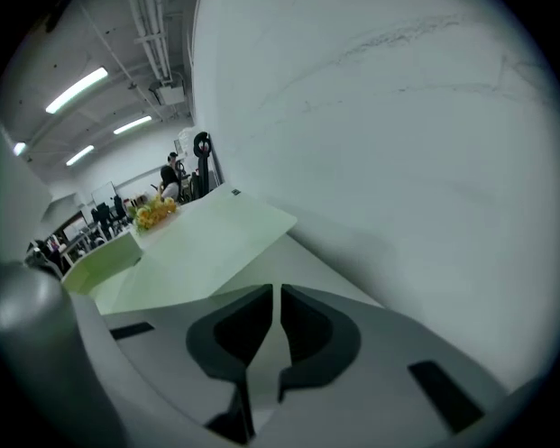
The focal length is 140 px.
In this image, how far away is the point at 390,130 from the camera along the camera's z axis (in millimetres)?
60

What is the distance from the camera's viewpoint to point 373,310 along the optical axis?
60mm

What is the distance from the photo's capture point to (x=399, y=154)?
63 mm

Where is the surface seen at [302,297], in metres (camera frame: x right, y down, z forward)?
(0.015, 0.050, 0.085)

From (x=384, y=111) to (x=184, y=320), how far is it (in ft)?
0.54

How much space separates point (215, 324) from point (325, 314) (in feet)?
0.19

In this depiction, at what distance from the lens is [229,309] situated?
6.9cm

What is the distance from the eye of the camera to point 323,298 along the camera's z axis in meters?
0.08

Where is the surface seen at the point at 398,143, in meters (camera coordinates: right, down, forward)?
(0.073, -0.049, 0.060)

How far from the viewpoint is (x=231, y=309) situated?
2.75 inches

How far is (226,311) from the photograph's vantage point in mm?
68

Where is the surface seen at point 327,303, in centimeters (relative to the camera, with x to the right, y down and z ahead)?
(2.9, 4.9, 7.4)

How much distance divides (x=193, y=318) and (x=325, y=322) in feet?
0.23

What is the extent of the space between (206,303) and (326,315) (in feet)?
0.23

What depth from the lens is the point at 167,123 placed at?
3383 millimetres

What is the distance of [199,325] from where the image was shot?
53mm
